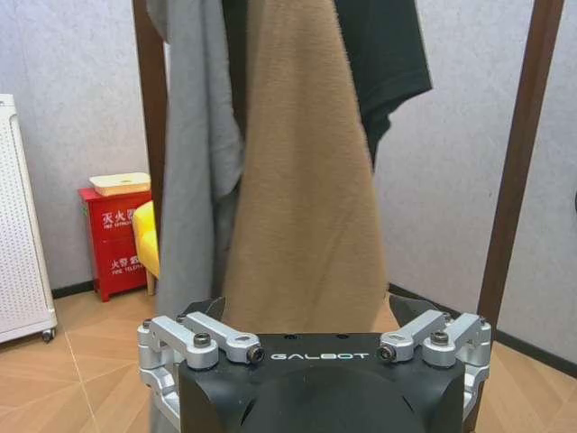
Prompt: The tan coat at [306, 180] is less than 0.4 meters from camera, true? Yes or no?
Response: yes

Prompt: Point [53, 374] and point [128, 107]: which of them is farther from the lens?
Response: point [128, 107]

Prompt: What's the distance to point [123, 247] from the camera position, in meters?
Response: 1.89 meters

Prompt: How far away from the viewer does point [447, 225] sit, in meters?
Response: 1.76 meters

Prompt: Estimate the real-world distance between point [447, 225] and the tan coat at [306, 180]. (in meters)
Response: 1.64 meters

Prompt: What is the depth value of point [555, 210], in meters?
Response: 1.40 meters

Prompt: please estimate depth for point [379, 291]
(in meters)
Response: 0.32 meters

